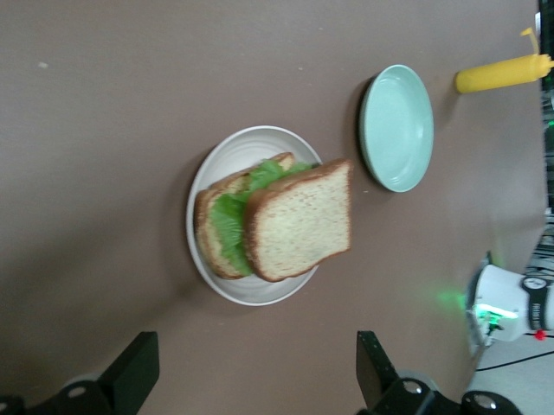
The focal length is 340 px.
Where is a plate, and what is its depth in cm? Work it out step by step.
Pixel: (396, 111)
Opposite edges: (396, 65), (396, 191)
Size in the image = 191 - 65 = 126 px
Actual size ≈ 19.6 cm
Depth = focal length · actual size / size in the image = 340 · 19.6 / 126 = 52.9 cm
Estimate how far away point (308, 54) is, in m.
0.428
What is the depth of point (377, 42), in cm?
51.9
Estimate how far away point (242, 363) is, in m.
0.393
